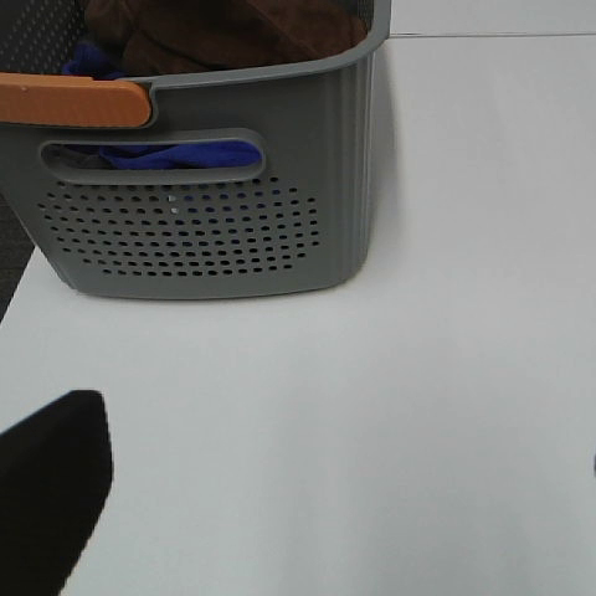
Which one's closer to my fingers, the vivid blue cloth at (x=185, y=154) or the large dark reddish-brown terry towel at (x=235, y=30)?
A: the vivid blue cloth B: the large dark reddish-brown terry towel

A

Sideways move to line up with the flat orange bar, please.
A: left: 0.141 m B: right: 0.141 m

A

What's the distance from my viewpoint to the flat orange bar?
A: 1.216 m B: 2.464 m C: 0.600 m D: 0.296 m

D

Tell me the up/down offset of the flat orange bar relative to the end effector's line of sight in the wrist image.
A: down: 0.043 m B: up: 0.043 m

B

